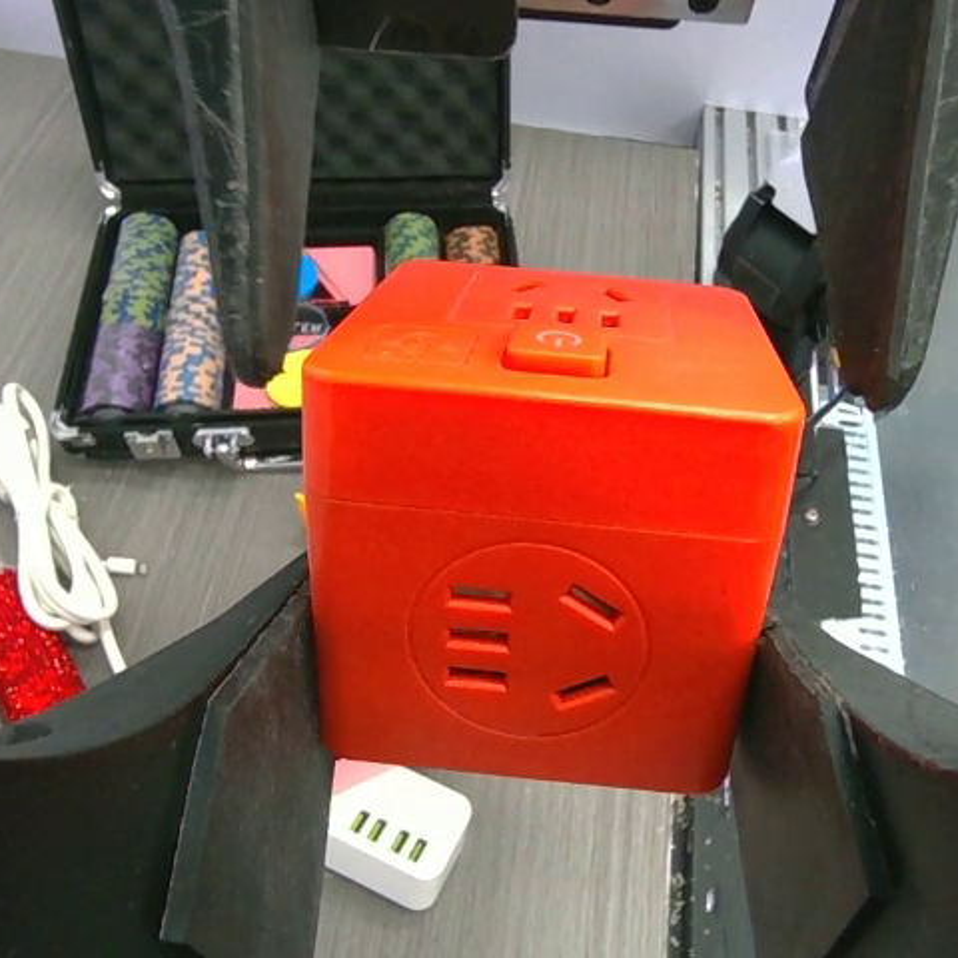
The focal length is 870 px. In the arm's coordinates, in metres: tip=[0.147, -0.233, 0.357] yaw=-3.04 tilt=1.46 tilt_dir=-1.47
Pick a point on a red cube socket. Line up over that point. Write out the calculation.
Red cube socket: at (555, 414)
Going straight down, the gripper lands at: (540, 587)
Offset right in the image ≈ -0.001 m
Offset up in the image ≈ -0.006 m, ignoring height (the point only appears above the landing spot because of the viewpoint)
Image right, in the arm's axes = (cos(yaw), sin(yaw)) = (cos(-3.04), sin(-3.04)) = (-0.995, -0.101)
Image up, in the arm's axes = (-sin(yaw), cos(yaw)) = (0.101, -0.995)
Move = offset right × image right + offset up × image up = -0.001 × (-0.995, -0.101) + (-0.006) × (0.101, -0.995) = (0.000, 0.006) m
New position = tip + move = (0.147, -0.233) + (0.000, 0.006) = (0.147, -0.227) m
Length of the move = √(0.000² + 0.006²) = 0.006 m
Already lined up (within 0.02 m)? 0.006 < 0.02, so yes
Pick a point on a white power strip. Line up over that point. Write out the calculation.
White power strip: at (398, 813)
Going straight down, the gripper lands at: (540, 587)
Offset right in the image ≈ -0.011 m
Offset up in the image ≈ -0.056 m
Image right, in the arm's axes = (cos(yaw), sin(yaw)) = (cos(-3.04), sin(-3.04)) = (-0.995, -0.101)
Image up, in the arm's axes = (-sin(yaw), cos(yaw)) = (0.101, -0.995)
Move = offset right × image right + offset up × image up = -0.011 × (-0.995, -0.101) + (-0.056) × (0.101, -0.995) = (0.005, 0.057) m
New position = tip + move = (0.147, -0.233) + (0.005, 0.057) = (0.152, -0.176) m
Length of the move = √(0.005² + 0.057²) = 0.057 m
Already lined up (within 0.02 m)? 0.057 ≥ 0.02, so no
